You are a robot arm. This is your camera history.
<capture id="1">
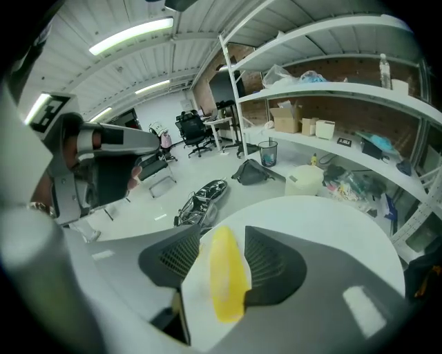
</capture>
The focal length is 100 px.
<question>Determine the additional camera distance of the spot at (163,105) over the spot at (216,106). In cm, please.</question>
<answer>174 cm.</answer>
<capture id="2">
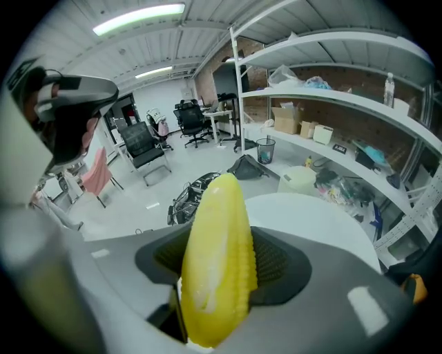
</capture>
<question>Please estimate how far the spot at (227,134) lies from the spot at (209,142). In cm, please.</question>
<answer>73 cm.</answer>
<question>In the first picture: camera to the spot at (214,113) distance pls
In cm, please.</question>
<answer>240 cm.</answer>
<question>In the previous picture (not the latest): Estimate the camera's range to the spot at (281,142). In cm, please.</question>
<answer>151 cm.</answer>
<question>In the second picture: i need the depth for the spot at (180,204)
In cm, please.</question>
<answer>105 cm.</answer>
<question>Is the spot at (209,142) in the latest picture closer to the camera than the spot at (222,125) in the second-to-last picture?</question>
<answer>Yes.</answer>
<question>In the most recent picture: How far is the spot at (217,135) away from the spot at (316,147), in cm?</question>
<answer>277 cm.</answer>
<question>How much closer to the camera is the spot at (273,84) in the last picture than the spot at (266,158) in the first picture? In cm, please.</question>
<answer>41 cm.</answer>
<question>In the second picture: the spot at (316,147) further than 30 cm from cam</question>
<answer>Yes.</answer>
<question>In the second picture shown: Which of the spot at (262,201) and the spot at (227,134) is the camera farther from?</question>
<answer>The spot at (227,134).</answer>
